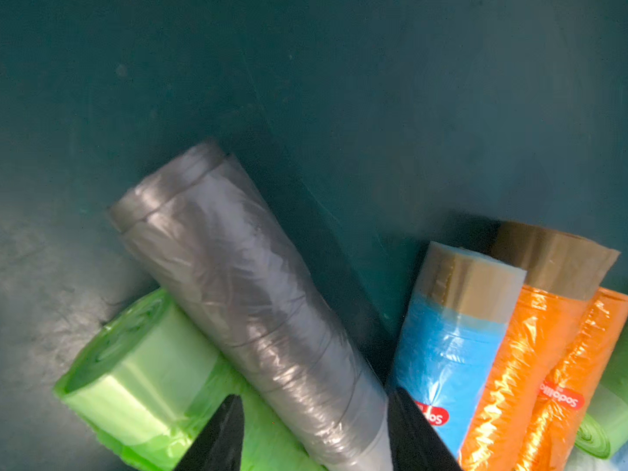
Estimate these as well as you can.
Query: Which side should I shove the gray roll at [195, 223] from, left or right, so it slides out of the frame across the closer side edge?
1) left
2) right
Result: 2
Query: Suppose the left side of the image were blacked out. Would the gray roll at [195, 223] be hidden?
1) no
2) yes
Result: 2
